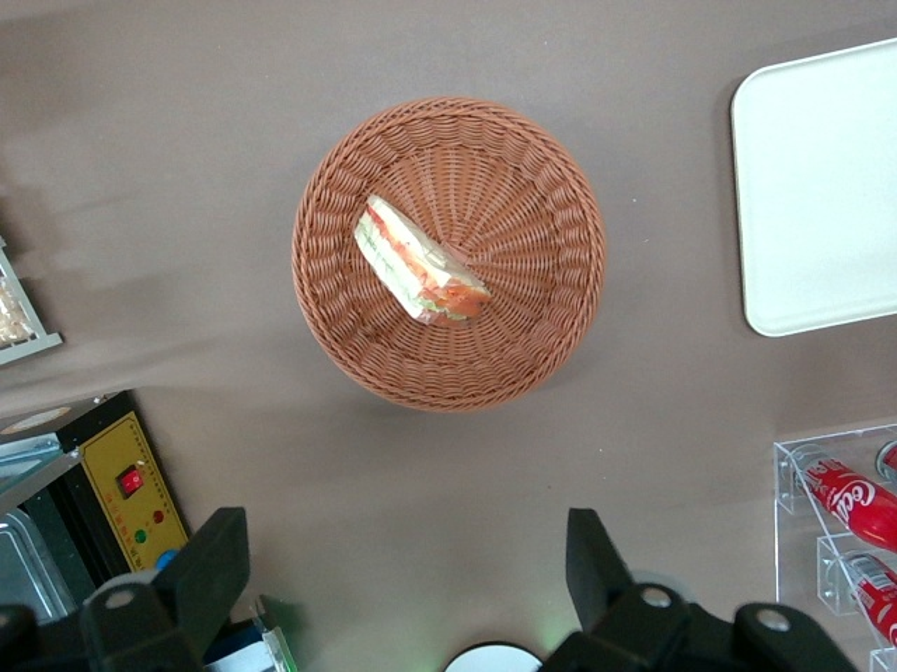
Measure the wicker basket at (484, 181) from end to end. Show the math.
True size ≈ 28.9 cm
Endpoints: (448, 98), (448, 410)
Size in the image = 410 - 98 = 312 px
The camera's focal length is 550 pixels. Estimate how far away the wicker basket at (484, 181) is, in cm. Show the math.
Depth = focal length * true size / size in the image = 550 * 28.9 / 312 = 50.9 cm
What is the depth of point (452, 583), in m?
0.667
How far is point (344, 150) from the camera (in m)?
0.482
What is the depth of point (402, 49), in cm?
51.2
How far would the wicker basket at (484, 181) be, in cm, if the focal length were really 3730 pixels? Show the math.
Depth = focal length * true size / size in the image = 3730 * 28.9 / 312 = 345.5 cm
